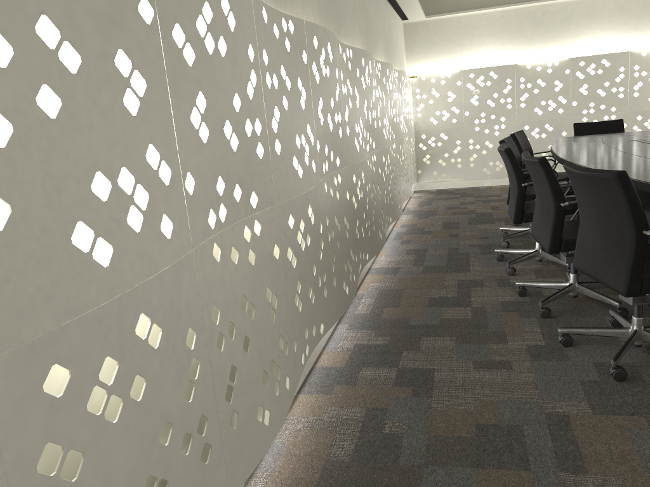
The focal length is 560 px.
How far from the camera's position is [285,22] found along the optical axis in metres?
2.08

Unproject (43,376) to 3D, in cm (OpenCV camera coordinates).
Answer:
(-40, 19, 81)

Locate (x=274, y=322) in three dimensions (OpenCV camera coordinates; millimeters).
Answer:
(-159, 249, 1776)

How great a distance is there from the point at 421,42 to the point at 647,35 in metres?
2.46

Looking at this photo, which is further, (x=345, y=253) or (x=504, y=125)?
(x=504, y=125)

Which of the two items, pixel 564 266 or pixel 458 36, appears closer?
pixel 564 266

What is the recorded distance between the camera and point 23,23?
817mm

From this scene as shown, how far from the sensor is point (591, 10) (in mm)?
6279

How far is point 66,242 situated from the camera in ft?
2.82

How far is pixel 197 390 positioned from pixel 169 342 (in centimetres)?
18

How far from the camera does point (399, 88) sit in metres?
5.57

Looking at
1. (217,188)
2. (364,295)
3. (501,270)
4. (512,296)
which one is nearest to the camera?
(217,188)

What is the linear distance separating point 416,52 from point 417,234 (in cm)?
310

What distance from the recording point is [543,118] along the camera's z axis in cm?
650

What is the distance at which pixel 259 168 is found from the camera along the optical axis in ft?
5.66

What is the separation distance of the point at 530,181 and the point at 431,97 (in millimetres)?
2597

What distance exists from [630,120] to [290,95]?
5619 mm

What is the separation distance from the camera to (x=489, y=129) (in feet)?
22.0

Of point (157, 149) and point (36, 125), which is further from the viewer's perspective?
point (157, 149)

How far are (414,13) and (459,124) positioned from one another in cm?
141

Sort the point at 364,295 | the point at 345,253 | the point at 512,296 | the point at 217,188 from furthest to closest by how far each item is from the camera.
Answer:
the point at 364,295 > the point at 512,296 > the point at 345,253 > the point at 217,188

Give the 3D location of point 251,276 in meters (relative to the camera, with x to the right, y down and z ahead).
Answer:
(-0.21, 0.10, 1.63)

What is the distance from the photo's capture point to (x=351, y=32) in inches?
139
